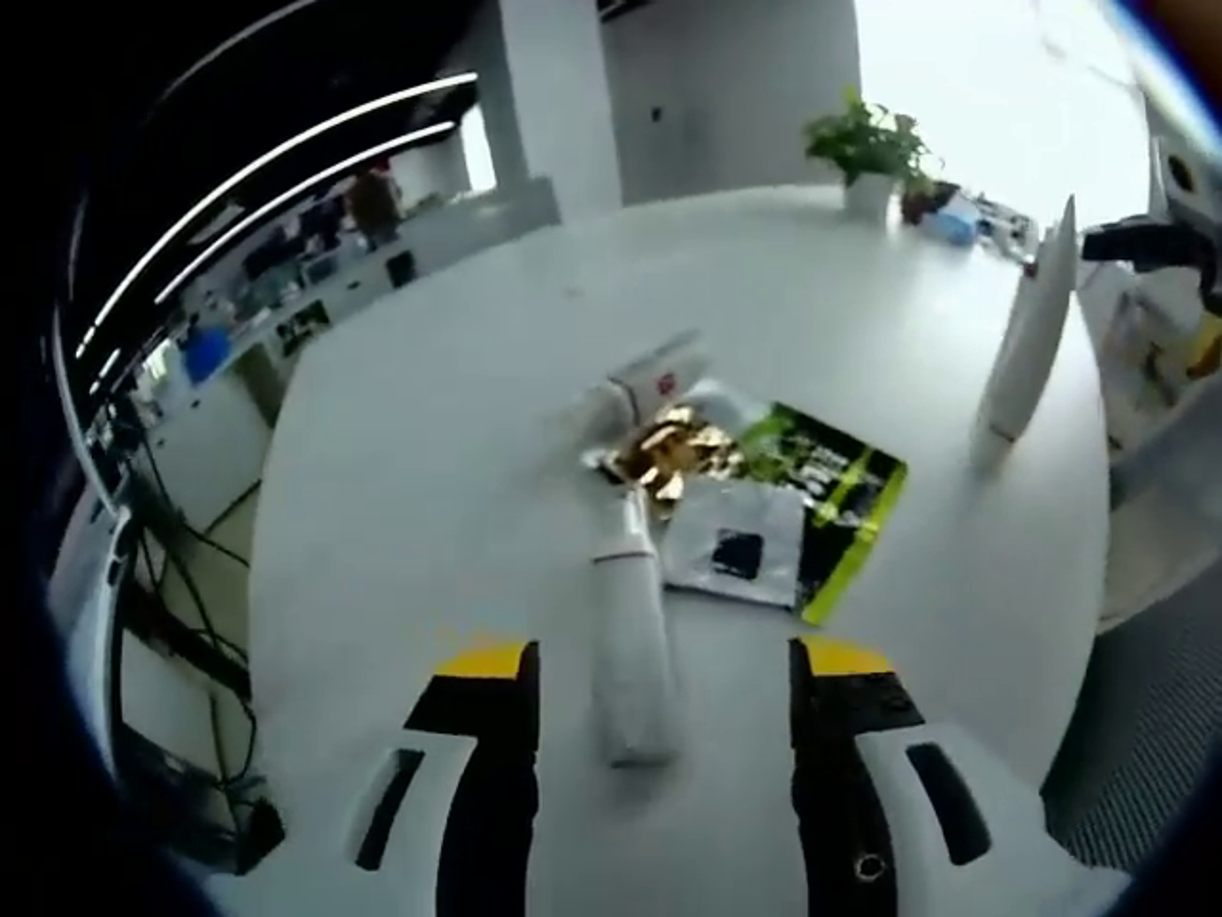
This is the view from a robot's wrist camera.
Q: If you slide a card upward over the picture from the bottom, which of the green-black packet seen at (x=831, y=478) or the white tube disappears sooner?
A: the white tube
Q: Sorting detections by x descending, would the green-black packet seen at (x=831, y=478) come after or before an object sitting exactly at the image centre?
A: before
Q: A person stands in front of the camera, facing it. Which of their hands, left or right, is nearer to the green-black packet seen at (x=831, y=478)?
A: left
Q: In a depth visualization where nearer surfaces are drawn brighter, which would appear brighter, the white tube or the gold foil packet seen at (x=671, y=453)?
A: the white tube
Q: If you read the image row by row starting at the bottom edge, which of the gold foil packet seen at (x=671, y=453) or the white tube comes up first?
A: the white tube
